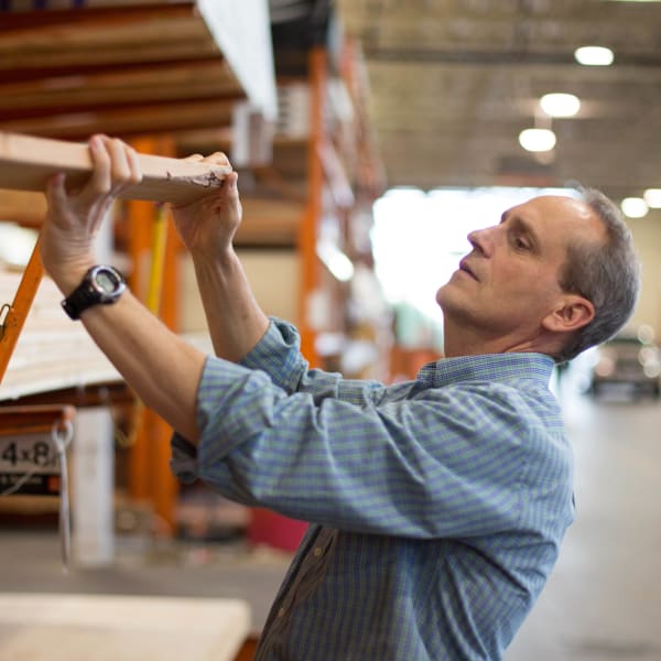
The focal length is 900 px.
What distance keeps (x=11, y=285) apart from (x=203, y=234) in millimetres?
461

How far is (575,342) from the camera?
178 cm

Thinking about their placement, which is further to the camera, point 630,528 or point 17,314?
point 630,528

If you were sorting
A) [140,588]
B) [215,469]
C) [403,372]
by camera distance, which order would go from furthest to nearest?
[403,372]
[140,588]
[215,469]

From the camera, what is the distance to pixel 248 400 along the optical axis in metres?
1.28

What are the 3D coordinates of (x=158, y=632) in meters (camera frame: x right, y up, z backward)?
(-0.56, -0.98, -2.95)

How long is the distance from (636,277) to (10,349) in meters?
1.15

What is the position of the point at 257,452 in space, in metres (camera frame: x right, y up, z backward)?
(-0.10, -0.17, -1.27)

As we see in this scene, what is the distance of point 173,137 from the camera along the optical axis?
4.06m

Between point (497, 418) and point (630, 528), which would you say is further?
point (630, 528)

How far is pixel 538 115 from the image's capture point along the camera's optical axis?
17.8m

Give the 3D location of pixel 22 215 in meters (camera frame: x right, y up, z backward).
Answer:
(-1.13, 0.42, -3.31)

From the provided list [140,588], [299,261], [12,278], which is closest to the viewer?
[12,278]

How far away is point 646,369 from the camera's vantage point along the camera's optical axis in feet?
66.0

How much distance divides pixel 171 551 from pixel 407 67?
39.0ft

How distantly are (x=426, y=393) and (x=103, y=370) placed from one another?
1.01 m

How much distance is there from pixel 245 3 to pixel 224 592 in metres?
3.35

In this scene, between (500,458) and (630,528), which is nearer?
(500,458)

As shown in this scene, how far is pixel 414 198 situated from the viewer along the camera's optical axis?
26.2 metres

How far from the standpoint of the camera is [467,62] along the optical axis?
13391 millimetres

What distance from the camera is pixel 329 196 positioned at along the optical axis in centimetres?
689

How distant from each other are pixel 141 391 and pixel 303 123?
4723mm

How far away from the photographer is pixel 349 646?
149cm
